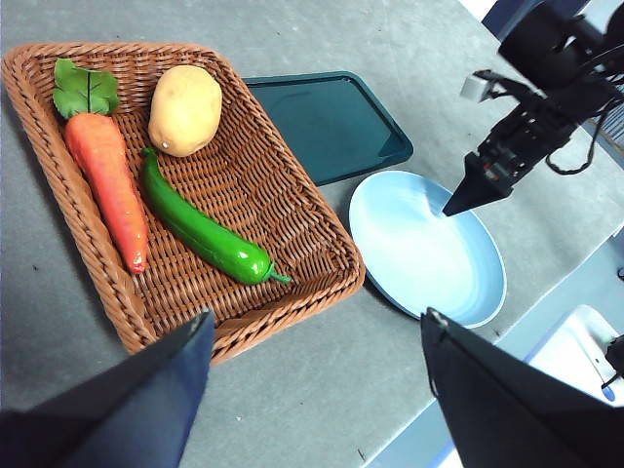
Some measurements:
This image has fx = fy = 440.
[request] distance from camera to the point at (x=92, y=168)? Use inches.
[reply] Maybe 13.4 in.
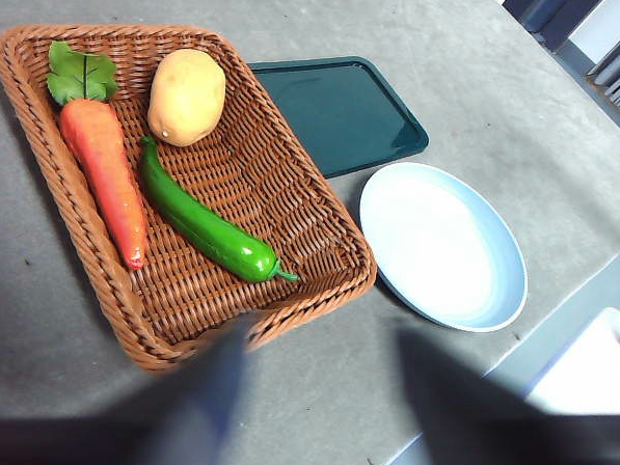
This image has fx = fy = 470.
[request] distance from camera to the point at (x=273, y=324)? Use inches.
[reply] Maybe 12.2 in.
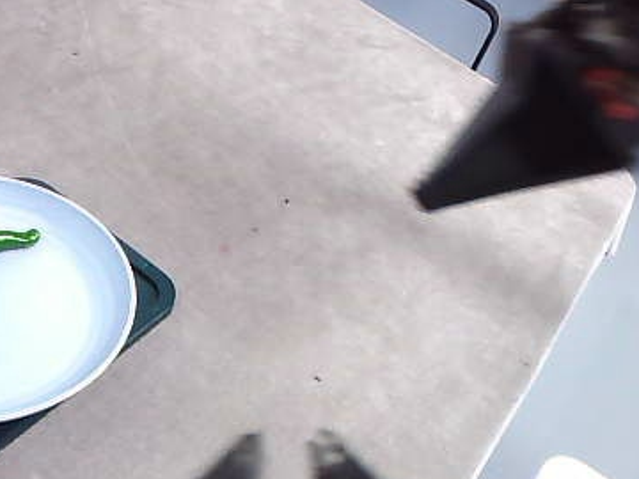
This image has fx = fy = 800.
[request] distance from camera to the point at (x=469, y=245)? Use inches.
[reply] Maybe 28.9 in.
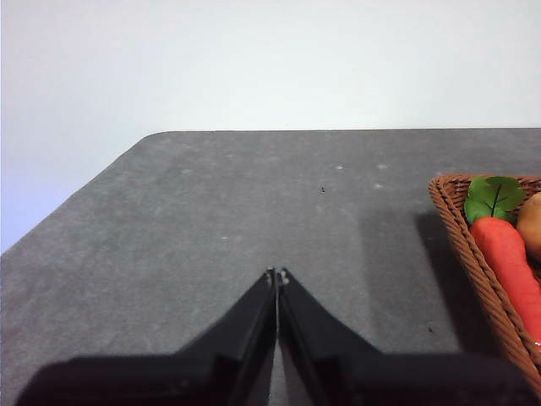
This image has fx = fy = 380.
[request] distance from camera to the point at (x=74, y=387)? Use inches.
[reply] Maybe 2.0 in.
